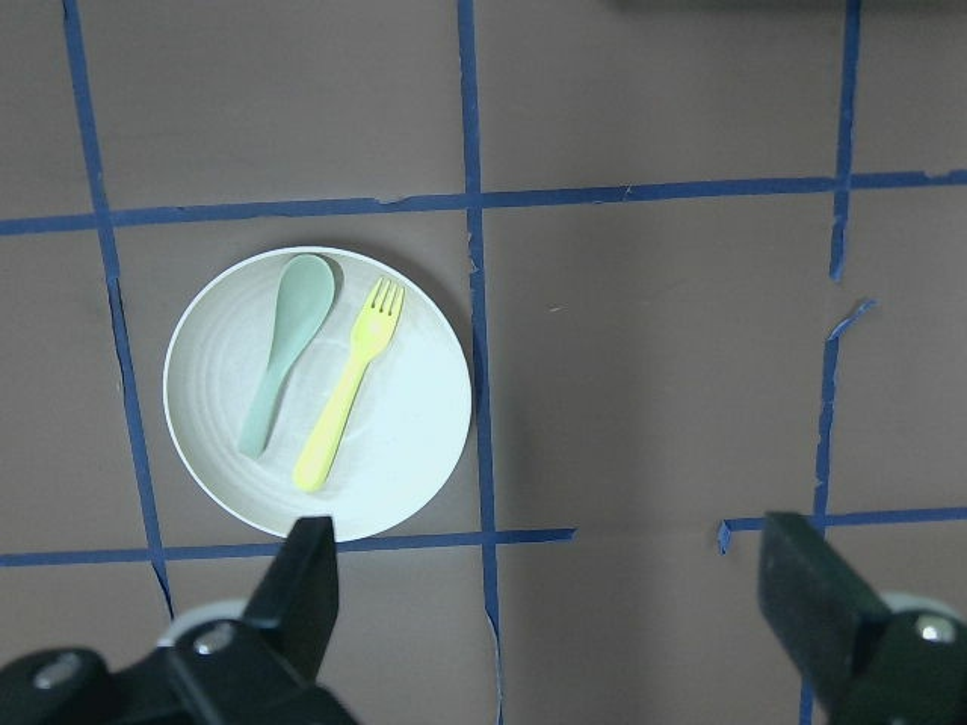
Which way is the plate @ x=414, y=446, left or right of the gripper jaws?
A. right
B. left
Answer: B
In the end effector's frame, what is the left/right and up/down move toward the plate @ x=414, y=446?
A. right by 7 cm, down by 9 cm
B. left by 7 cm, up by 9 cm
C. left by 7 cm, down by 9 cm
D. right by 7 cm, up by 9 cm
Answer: C
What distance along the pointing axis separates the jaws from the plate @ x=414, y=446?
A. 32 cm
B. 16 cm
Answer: A
